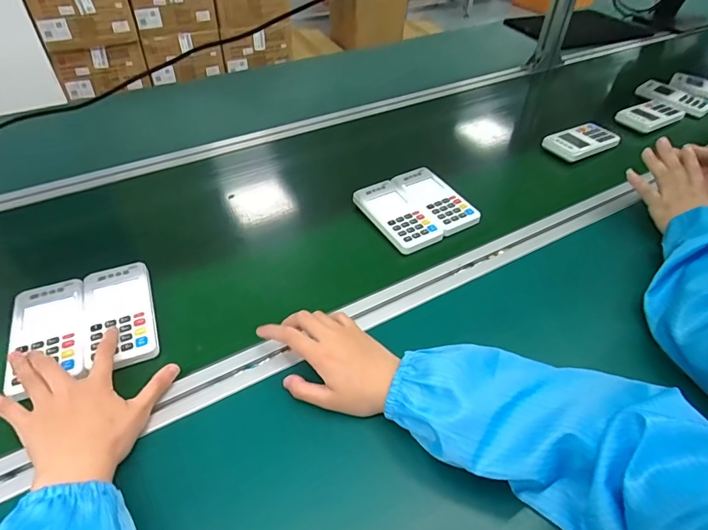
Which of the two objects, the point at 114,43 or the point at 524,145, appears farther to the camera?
the point at 114,43

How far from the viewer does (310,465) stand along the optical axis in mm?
393

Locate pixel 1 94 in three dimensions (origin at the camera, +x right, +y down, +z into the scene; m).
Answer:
(-1.119, -0.541, 1.383)

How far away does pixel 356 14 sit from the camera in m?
1.82

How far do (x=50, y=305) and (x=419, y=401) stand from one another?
0.42m

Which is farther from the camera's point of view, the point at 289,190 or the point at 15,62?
the point at 289,190

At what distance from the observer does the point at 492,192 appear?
1.49m

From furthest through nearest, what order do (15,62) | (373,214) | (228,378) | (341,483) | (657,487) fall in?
(15,62)
(373,214)
(228,378)
(341,483)
(657,487)

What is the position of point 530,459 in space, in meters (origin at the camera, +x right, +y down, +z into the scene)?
(0.140, 0.154, 0.346)

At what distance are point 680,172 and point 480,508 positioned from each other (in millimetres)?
548

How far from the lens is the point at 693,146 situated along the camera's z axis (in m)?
0.64

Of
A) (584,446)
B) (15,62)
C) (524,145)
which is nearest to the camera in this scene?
(584,446)

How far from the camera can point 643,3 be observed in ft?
4.88

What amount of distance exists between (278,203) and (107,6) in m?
1.21

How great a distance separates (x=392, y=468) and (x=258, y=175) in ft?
7.13

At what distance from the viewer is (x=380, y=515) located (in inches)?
14.77

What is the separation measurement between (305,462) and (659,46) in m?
1.64

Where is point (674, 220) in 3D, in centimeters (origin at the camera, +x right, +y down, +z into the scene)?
(40.7, -5.6, 55.5)

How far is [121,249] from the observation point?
1.85 metres

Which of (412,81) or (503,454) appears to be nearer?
(503,454)

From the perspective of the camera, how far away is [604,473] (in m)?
0.34

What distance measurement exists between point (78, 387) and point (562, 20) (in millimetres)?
1110

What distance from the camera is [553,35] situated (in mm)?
980
